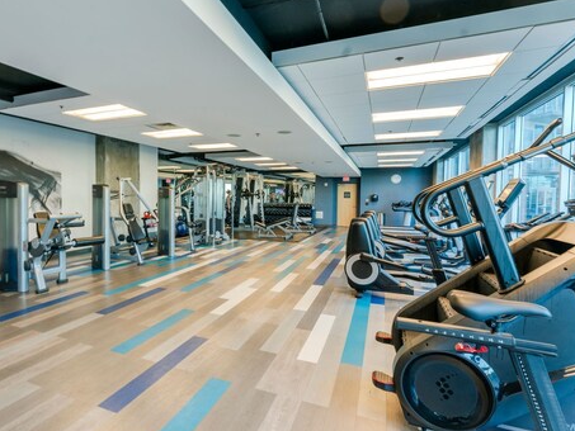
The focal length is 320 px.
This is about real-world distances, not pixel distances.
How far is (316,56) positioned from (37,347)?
149 inches

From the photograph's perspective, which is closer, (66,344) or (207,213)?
(66,344)

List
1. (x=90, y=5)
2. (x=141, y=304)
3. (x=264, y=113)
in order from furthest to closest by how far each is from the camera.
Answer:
(x=264, y=113) → (x=141, y=304) → (x=90, y=5)

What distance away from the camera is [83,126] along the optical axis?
18.7 feet

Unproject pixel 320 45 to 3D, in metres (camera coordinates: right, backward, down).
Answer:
(0.32, -3.38, -1.80)

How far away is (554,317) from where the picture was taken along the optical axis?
174 centimetres

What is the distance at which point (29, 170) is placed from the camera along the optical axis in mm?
5500

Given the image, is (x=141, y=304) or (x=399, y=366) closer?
(x=399, y=366)

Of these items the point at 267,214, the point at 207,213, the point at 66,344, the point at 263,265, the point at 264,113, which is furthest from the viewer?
the point at 267,214

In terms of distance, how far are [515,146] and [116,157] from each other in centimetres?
837

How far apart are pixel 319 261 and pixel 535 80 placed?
4.20m

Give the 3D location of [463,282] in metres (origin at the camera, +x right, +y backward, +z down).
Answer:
(1.15, -2.35, 0.44)

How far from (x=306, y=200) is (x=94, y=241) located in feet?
59.1

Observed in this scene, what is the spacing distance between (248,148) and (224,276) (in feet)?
13.8

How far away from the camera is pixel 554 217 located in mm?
2961

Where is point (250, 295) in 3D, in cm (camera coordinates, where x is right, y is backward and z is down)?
(-51, -411, 103)

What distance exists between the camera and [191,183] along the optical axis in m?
8.43

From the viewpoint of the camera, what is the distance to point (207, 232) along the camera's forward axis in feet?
27.0

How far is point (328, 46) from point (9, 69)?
12.8 feet

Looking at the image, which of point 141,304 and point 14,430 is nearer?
point 14,430

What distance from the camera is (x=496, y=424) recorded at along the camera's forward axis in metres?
1.75

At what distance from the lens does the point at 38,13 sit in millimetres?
2007

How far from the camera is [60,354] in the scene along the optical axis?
7.66 feet
